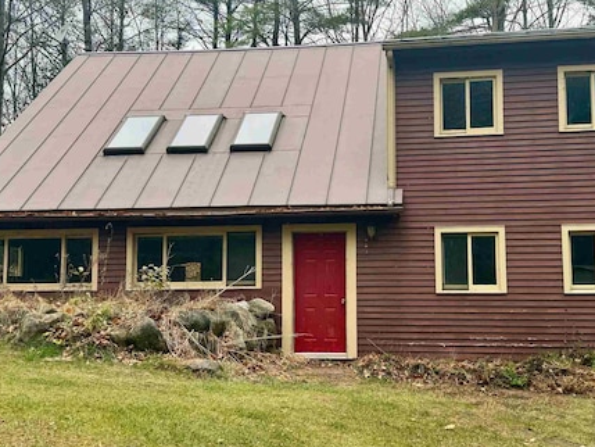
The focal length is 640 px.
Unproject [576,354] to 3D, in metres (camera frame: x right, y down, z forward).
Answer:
(4.25, 2.00, 9.50)

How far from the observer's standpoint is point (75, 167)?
12.3 meters

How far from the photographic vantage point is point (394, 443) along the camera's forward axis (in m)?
5.87

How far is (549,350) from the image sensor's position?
975 centimetres

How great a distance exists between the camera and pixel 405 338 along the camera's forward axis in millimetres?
10306

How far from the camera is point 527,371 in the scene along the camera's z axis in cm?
934

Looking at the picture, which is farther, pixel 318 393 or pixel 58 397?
pixel 318 393

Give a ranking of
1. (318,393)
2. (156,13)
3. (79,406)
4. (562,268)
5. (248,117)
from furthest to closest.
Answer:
(156,13) → (248,117) → (562,268) → (318,393) → (79,406)

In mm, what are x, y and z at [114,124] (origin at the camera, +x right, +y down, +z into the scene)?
(-3758, -2045, 13373)

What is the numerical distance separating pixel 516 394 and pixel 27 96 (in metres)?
20.5

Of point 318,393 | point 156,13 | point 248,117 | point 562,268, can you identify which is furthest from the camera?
point 156,13

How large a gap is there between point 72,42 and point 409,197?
15981 mm

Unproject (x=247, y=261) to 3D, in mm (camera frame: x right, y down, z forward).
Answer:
(-861, 664, 11181)

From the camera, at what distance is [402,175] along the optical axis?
414 inches

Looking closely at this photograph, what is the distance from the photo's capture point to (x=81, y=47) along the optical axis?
2205 centimetres

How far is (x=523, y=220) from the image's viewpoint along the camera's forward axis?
10.1 m

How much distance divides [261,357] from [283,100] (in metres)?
5.79

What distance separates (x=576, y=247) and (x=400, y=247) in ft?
9.15

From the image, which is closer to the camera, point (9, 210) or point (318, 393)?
point (318, 393)

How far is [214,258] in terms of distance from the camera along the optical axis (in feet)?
37.1

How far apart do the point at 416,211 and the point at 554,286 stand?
2461 millimetres

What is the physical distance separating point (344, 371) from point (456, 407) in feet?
8.16

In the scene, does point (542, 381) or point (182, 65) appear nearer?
point (542, 381)
